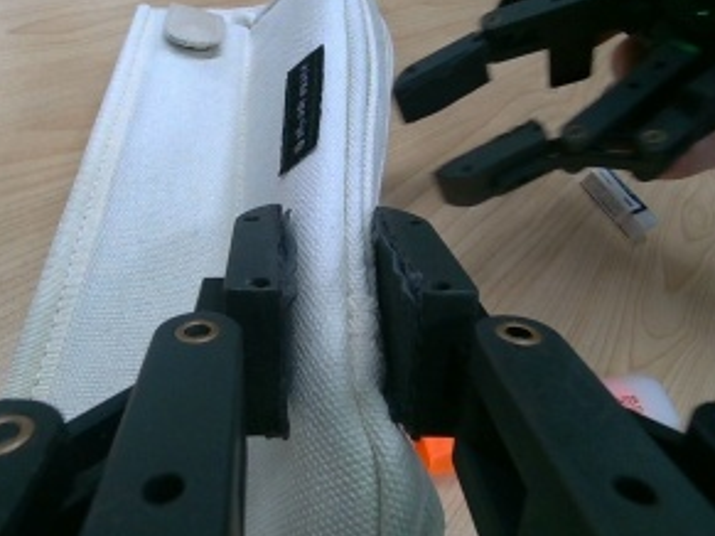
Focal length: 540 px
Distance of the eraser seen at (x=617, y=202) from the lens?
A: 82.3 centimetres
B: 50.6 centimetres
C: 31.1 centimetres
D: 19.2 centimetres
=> C
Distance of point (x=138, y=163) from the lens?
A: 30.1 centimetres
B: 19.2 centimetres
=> B
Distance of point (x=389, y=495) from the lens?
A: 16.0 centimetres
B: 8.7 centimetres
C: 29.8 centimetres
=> B
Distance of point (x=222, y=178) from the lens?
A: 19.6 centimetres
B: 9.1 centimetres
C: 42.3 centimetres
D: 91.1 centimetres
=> A
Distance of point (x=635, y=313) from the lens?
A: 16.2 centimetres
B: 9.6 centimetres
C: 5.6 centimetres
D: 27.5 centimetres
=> D
